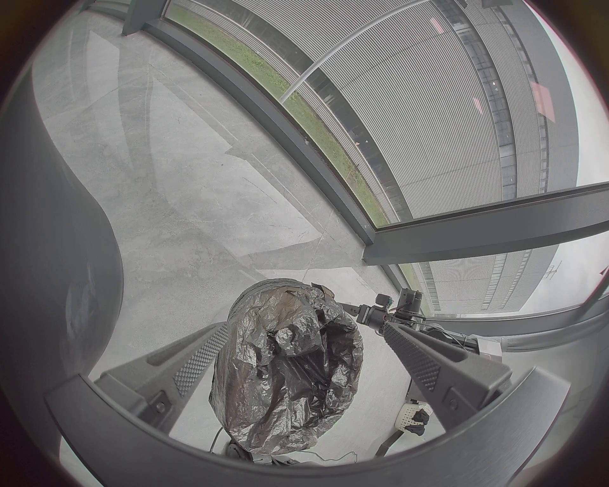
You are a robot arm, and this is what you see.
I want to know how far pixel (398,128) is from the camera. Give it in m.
about 0.376 m
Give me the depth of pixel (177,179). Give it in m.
about 0.294 m
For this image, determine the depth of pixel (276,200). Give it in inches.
about 18.2 in
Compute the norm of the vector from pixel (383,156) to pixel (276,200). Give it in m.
about 0.377 m
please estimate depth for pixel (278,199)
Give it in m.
about 0.468 m
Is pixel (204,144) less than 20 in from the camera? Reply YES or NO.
YES
